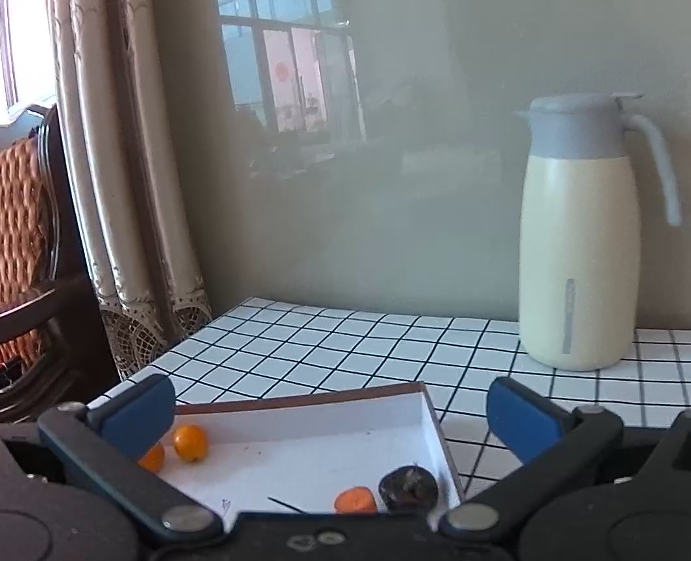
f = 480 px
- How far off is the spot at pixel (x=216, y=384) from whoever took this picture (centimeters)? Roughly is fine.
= 52
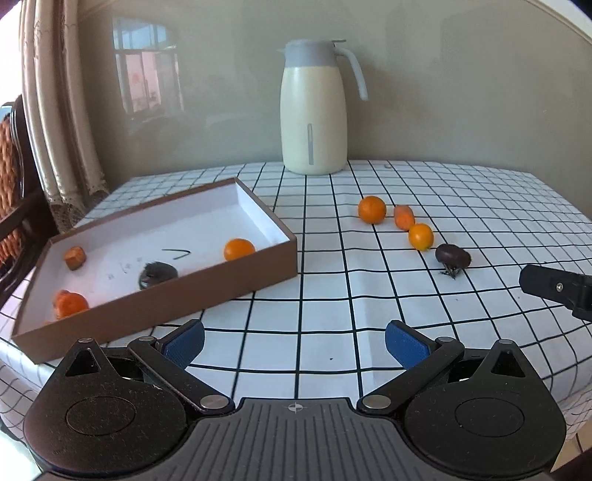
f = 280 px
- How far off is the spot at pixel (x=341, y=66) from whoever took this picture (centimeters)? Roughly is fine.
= 48
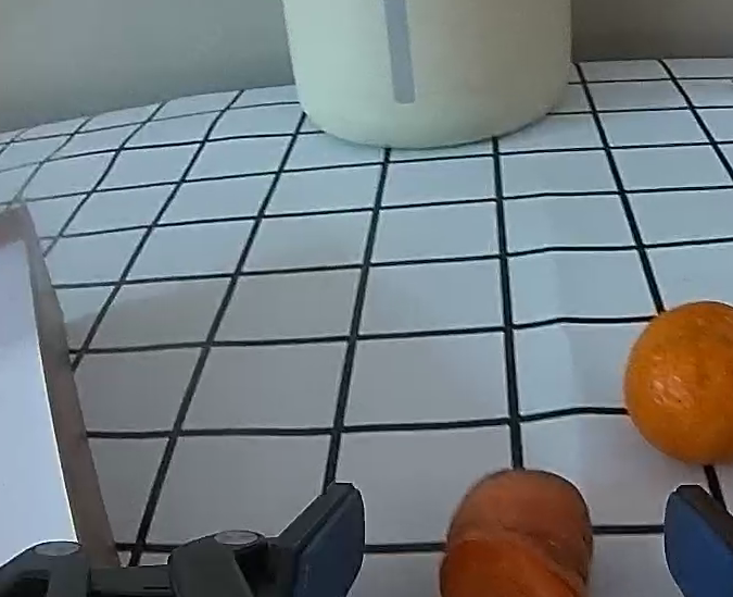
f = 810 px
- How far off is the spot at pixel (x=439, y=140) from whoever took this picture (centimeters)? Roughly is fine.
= 34
